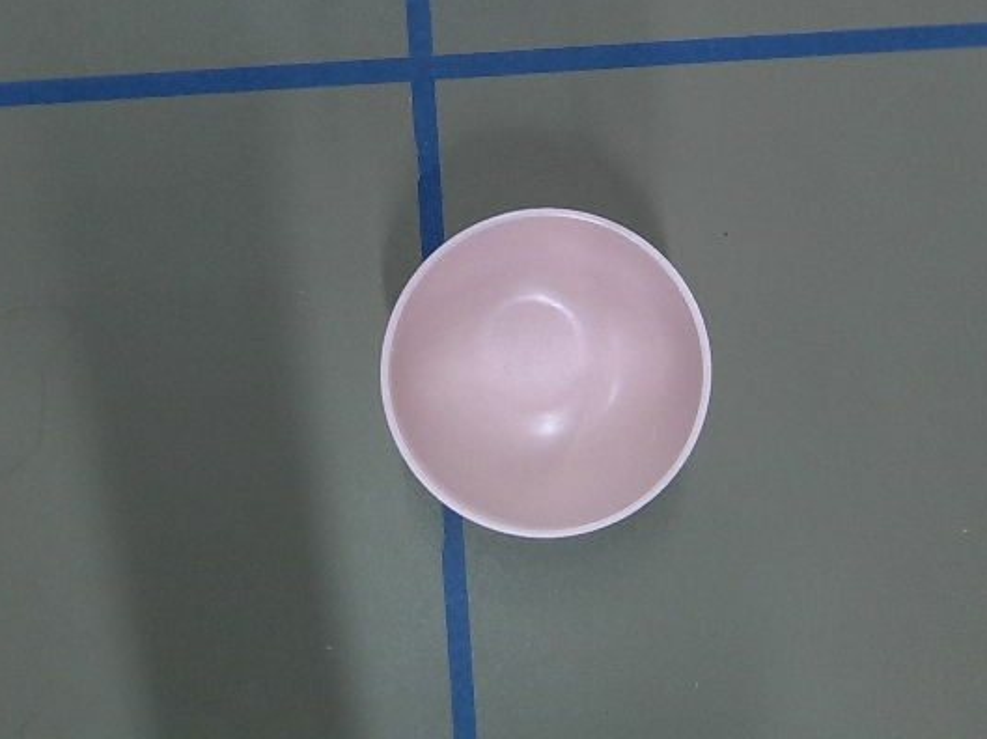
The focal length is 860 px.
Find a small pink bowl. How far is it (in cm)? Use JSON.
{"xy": [547, 361], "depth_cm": 35.6}
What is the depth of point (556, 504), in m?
0.331
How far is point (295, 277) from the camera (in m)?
0.380
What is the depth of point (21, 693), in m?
0.384
